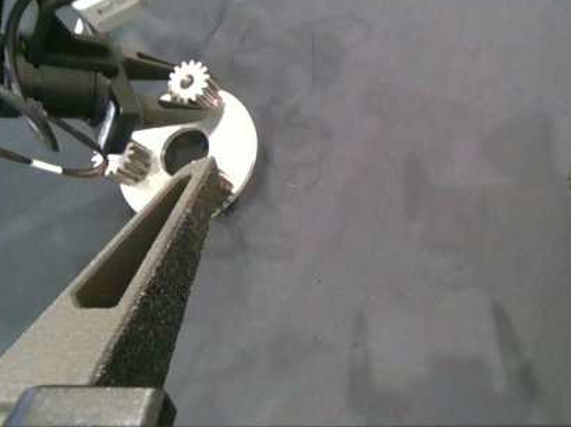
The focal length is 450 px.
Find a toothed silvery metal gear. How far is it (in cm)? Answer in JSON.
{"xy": [195, 91], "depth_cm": 38.9}
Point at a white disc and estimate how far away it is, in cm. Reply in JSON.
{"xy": [226, 127], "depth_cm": 42.4}
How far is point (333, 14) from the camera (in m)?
0.45
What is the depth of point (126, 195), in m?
0.42
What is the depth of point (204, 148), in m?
0.43
